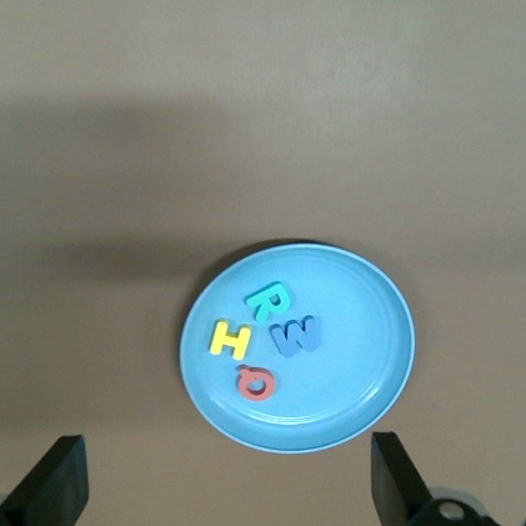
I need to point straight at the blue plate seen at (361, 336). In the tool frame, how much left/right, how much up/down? Go 9.9 centimeters to the right and 3.3 centimeters down.
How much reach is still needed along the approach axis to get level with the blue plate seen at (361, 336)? I'd say 25.4 centimeters.
